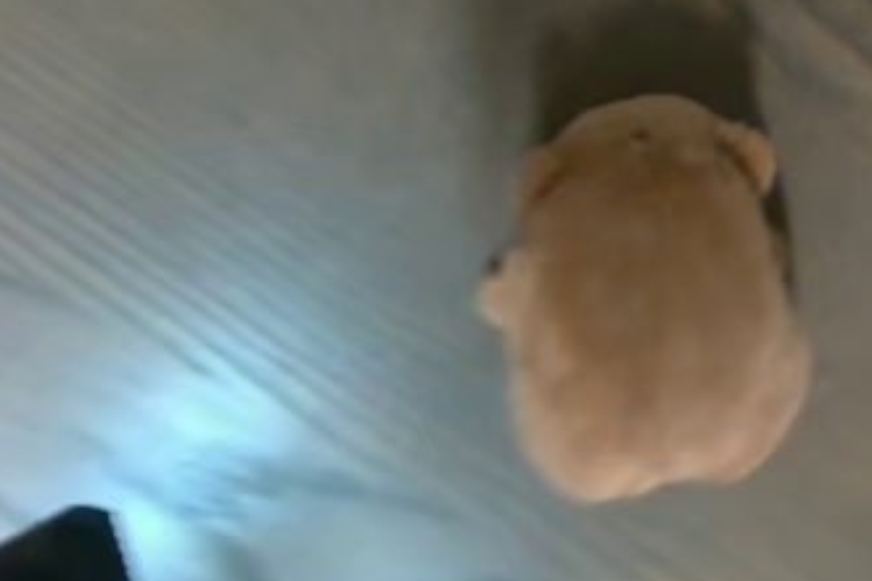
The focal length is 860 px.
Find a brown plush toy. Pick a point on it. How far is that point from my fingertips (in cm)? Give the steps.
Where the fingertips would meet: at (500, 555), depth ~ 9.5 cm
Brown plush toy: at (635, 302), depth ~ 20.0 cm
Ahead = object depth - fingertip depth = 20.0 - 9.5 = 10.5 cm
Right of the fingertips ~ 3.0 cm
Down from the fingertips ~ -2.2 cm
Straight-line distance = sqrt(ahead**2 + right**2 + down**2) = sqrt(10.5**2 + 3.0**2 + (-2.2)**2) = 11.1 cm
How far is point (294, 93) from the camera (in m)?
0.269
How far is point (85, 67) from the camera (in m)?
0.262
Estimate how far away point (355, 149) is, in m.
0.272
